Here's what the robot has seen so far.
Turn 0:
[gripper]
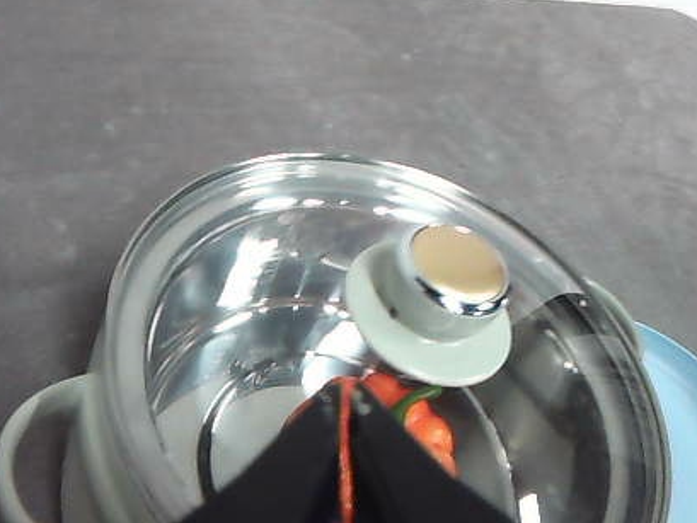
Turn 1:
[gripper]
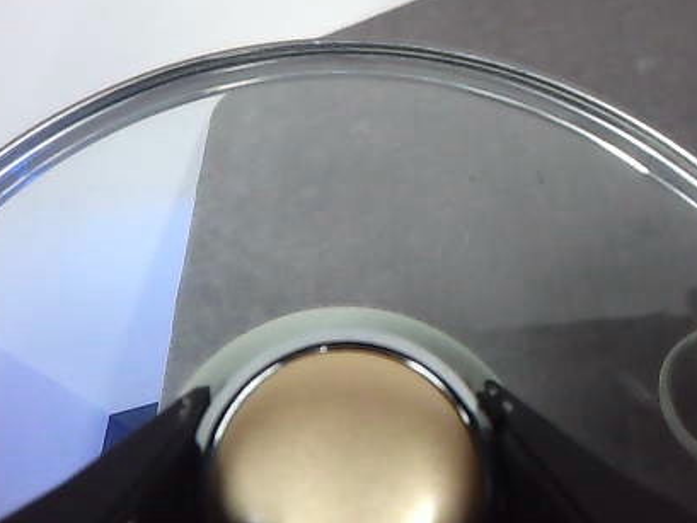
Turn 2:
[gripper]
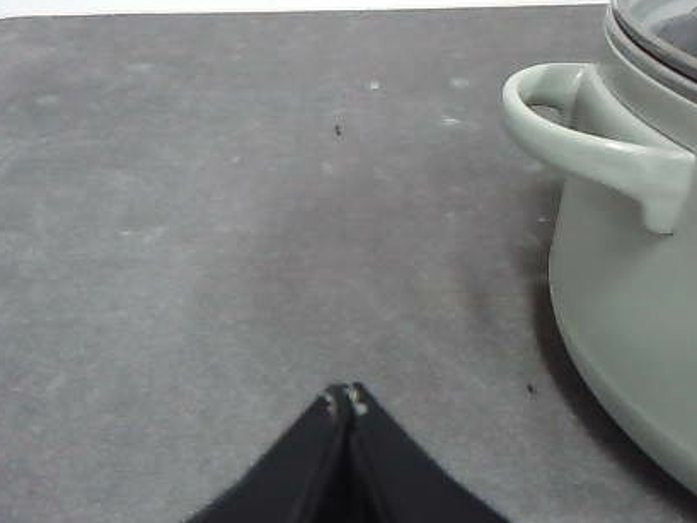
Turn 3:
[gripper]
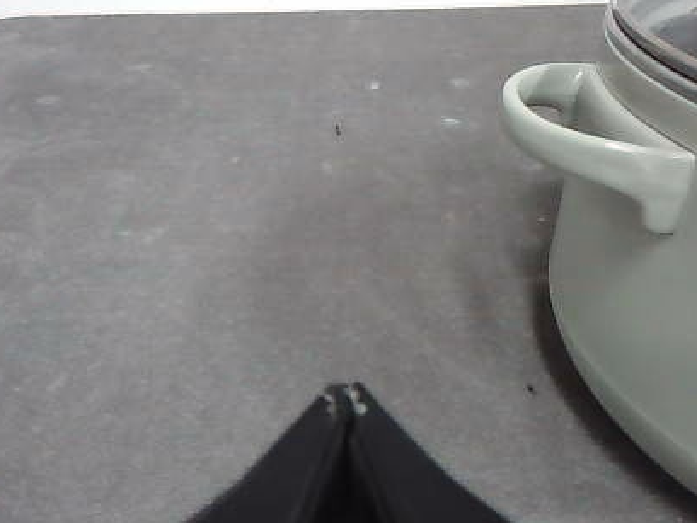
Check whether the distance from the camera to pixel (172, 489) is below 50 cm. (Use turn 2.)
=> Yes
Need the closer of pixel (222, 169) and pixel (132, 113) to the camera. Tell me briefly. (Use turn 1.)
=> Pixel (132, 113) is closest.
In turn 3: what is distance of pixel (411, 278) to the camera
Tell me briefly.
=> Close to 37.4 cm.
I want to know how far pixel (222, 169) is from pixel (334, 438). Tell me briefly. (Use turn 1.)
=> It comes to 72.8 cm.
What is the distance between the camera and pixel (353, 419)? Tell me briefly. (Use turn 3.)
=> Depth: 11.4 cm.
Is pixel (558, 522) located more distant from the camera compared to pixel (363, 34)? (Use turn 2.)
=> No
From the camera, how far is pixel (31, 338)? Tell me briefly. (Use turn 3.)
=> Depth: 34.0 cm.
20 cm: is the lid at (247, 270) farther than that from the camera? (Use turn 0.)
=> Yes
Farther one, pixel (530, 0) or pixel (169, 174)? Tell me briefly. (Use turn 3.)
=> I think pixel (530, 0).
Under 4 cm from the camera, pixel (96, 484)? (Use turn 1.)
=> No
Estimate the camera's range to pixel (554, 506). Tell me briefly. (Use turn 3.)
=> Looks like 26.2 cm.
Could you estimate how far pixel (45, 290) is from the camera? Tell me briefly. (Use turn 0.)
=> It's 46.0 cm away.
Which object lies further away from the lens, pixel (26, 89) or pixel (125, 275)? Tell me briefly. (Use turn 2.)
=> Pixel (26, 89) is the farther one.
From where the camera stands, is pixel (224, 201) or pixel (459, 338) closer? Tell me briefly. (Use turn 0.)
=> The nearer one is pixel (459, 338).
